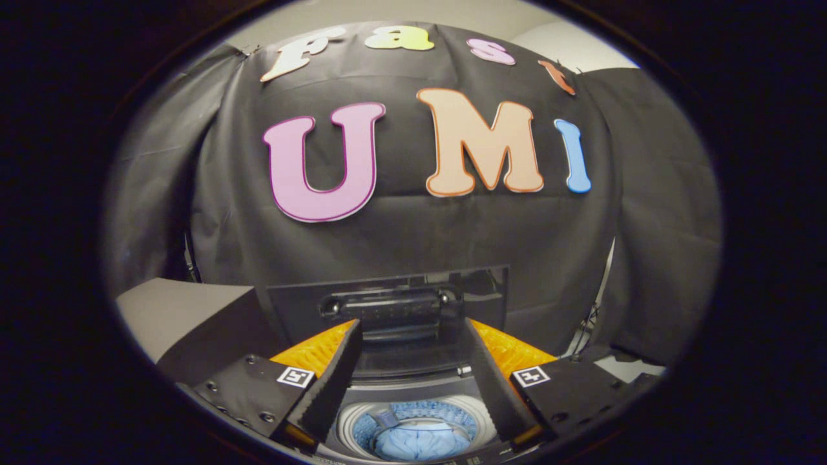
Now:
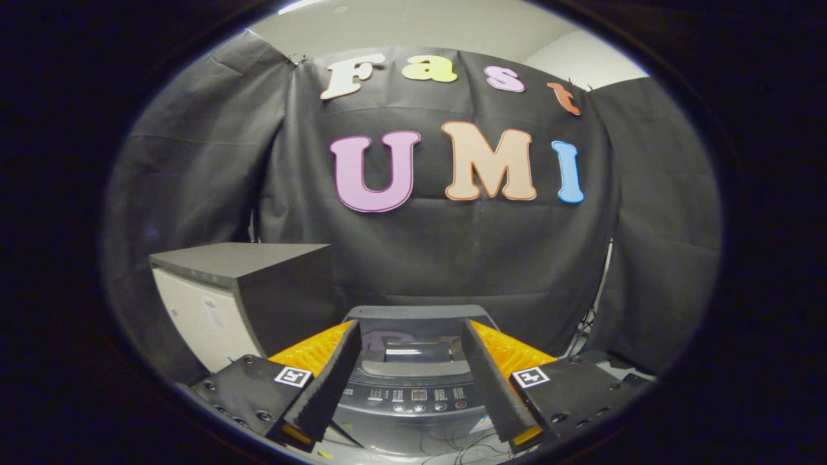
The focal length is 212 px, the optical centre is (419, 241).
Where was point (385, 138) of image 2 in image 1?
[335, 115]
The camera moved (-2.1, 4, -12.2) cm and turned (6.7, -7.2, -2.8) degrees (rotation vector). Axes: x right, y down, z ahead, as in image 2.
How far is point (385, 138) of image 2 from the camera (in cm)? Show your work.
In image 1: (335, 115)
Lens distortion: too large to triangulate
Estimated depth ≈ 55.8 cm
